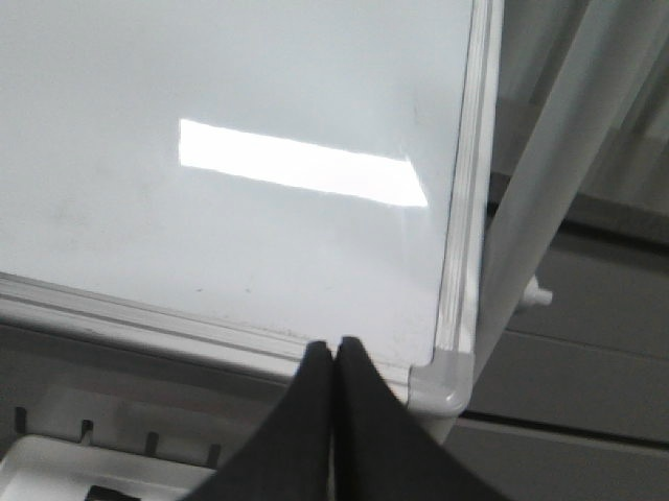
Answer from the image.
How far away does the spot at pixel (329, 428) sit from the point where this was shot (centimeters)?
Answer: 8.2 cm
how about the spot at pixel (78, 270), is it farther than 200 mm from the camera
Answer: yes
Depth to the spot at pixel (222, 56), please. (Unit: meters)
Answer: 0.292 m
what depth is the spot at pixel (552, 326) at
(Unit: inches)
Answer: 30.8 in
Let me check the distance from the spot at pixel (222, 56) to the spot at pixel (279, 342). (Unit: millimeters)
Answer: 165 mm
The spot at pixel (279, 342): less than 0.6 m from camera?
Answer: yes
